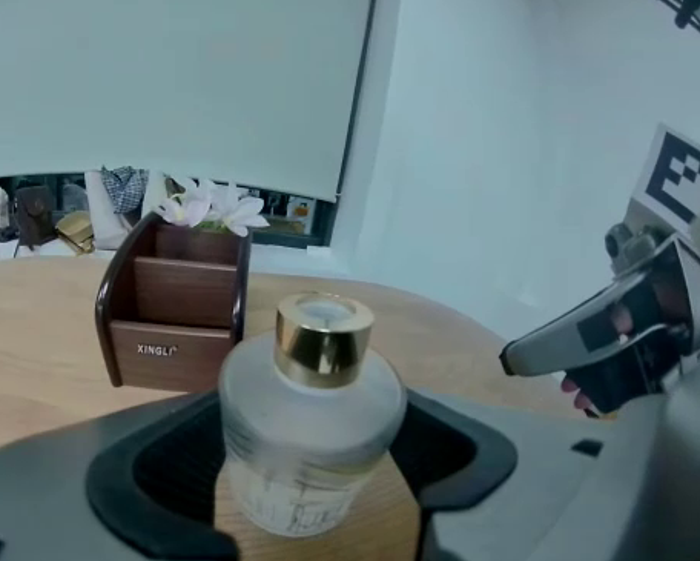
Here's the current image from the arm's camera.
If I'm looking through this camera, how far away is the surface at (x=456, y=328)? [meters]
0.404 m
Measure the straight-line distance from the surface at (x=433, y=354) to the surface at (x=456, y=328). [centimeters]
13.2 cm
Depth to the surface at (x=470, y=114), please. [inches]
32.2 in
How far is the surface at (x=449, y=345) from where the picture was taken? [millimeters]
336 mm
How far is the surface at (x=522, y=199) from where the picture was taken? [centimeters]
111.4 cm
